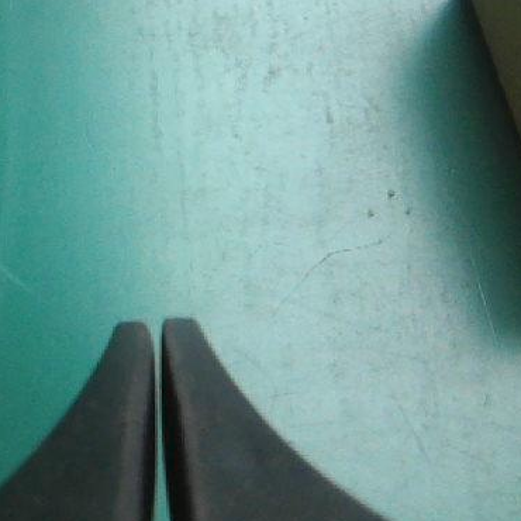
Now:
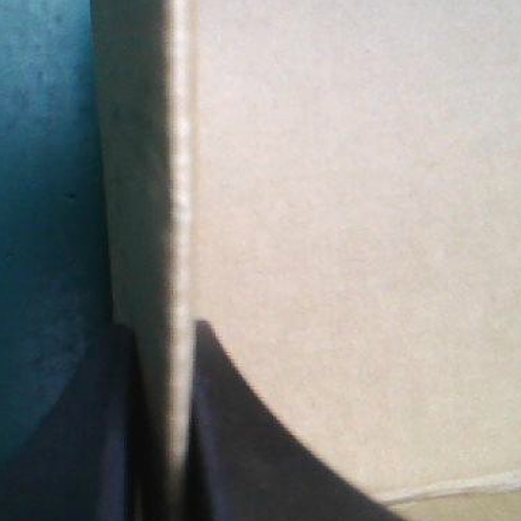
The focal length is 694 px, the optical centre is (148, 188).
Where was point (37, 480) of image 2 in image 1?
on the gripper
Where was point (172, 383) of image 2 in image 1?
moved
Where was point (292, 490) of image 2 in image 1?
on the gripper
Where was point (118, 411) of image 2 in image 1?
on the gripper
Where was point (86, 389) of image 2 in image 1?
on the gripper
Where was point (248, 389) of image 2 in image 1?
on the gripper
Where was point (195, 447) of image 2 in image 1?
on the gripper
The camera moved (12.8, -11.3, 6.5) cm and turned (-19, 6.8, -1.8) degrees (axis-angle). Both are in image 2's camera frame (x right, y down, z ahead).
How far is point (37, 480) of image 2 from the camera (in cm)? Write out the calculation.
Same point in image 1: it moves with the camera, so can't triangulate
Estimated depth ~ 7.2 cm
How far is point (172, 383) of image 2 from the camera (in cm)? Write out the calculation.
Same point in image 1: it moved, so can't triangulate
Estimated depth ~ 8.9 cm
